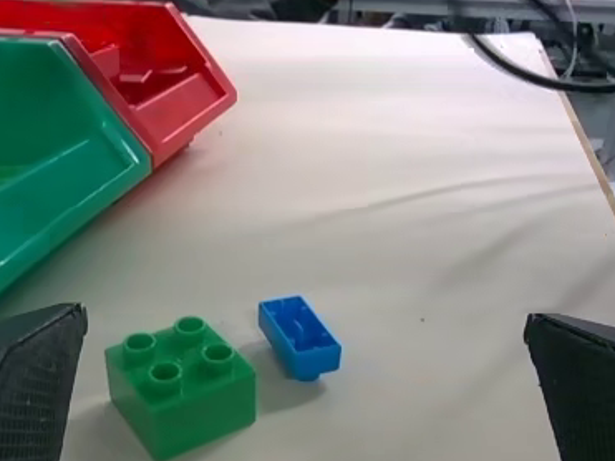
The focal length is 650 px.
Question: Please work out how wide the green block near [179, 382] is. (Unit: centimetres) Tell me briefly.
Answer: The span of the green block near [179, 382] from edge to edge is 3.8 centimetres.

